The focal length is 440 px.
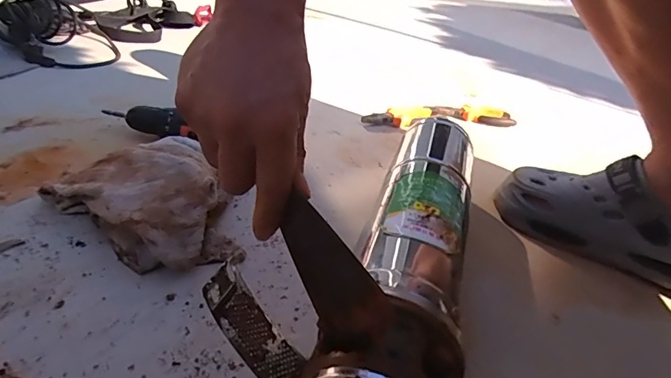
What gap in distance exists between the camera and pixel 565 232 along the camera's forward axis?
1.689 ft

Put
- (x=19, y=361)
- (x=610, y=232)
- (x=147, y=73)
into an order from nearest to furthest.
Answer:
(x=19, y=361) < (x=610, y=232) < (x=147, y=73)

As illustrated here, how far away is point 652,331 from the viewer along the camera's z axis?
0.442 meters

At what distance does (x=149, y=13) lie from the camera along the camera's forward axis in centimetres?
103.8

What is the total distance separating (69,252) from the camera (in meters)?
0.396

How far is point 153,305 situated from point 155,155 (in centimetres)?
16.2

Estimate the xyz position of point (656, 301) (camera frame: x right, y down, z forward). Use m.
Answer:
(0.313, 0.108, 0.476)

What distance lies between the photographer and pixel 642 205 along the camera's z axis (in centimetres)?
47.0

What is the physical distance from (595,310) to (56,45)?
3.127 feet

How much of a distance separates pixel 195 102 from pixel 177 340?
0.641 feet

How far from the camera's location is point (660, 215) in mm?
466

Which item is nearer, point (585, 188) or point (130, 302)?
point (130, 302)

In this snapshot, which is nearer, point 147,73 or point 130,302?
point 130,302

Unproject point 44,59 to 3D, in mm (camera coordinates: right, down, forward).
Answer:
(-534, -237, 744)

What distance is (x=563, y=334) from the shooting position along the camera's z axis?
0.422m

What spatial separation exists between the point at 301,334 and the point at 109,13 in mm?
984

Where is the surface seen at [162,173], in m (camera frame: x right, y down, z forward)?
(-0.176, -0.017, 0.431)

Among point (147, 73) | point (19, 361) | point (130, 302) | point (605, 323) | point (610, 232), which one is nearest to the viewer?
point (19, 361)

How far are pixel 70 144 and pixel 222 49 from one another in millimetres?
414

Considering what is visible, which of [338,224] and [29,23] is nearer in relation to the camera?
[338,224]

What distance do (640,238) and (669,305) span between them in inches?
2.76

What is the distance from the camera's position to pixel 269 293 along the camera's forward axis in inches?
15.79

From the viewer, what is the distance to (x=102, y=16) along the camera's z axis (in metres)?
0.976
